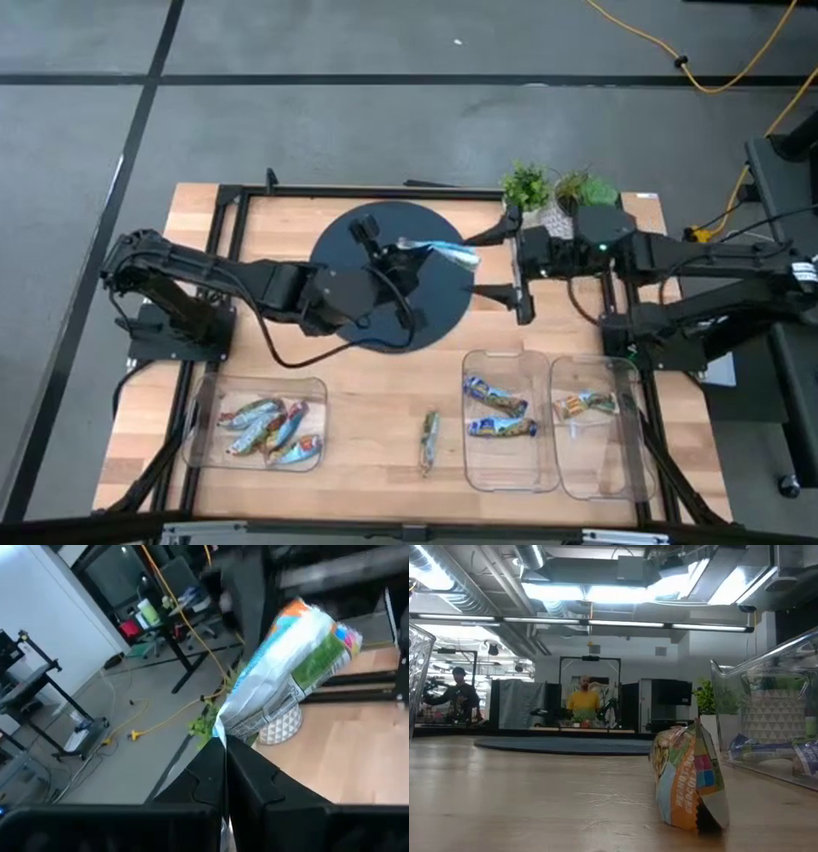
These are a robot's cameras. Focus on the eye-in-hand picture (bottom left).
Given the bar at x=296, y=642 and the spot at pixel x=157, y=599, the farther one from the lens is the spot at pixel x=157, y=599.
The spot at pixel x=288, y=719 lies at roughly 0.58 meters from the camera.
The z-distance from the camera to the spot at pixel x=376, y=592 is 0.17 meters.
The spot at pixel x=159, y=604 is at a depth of 2.68 meters.
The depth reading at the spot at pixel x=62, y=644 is 4.84 meters.
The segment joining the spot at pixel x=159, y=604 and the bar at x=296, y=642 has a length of 2.77 meters.
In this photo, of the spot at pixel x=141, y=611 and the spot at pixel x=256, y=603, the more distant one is the spot at pixel x=141, y=611.
